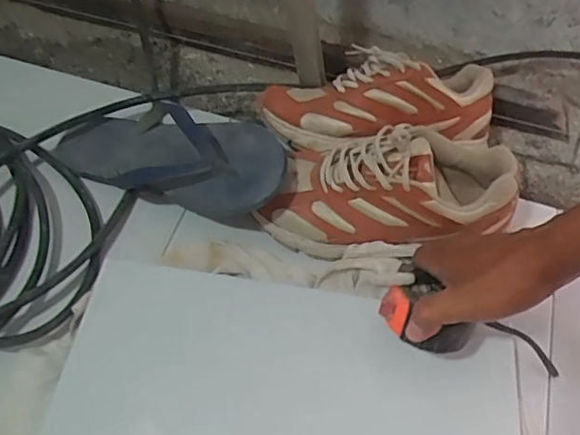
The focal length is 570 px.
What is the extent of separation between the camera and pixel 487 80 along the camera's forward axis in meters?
0.66

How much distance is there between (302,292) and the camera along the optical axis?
0.56 metres

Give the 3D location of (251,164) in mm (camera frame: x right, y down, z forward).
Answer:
(-39, -53, 573)

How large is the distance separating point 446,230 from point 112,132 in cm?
39.0

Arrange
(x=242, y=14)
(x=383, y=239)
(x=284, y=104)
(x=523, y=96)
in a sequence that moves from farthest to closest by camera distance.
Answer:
(x=242, y=14) → (x=523, y=96) → (x=284, y=104) → (x=383, y=239)

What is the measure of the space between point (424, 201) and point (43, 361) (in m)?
0.38

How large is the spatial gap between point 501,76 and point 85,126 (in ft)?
1.90

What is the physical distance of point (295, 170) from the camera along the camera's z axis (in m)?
0.59

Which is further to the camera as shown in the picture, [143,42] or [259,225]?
[143,42]

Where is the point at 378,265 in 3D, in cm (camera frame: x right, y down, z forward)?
(8.8, 4.8, 56.7)

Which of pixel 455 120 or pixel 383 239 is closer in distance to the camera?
pixel 383 239

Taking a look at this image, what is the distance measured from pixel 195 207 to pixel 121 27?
1.277 feet

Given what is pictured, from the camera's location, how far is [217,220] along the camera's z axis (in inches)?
24.04

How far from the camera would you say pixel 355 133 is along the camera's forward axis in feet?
2.09

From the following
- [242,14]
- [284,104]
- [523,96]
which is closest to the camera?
[284,104]

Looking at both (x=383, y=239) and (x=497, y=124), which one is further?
(x=497, y=124)

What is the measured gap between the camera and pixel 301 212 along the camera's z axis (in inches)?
22.71

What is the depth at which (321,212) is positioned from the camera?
22.61 inches

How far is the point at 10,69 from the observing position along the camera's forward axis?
74.2cm

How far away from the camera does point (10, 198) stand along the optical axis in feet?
2.01

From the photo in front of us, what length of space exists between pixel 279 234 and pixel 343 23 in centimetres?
41.1

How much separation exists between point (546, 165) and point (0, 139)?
674mm

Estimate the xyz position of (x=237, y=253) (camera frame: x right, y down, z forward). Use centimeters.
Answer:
(-5.4, 3.7, 58.7)
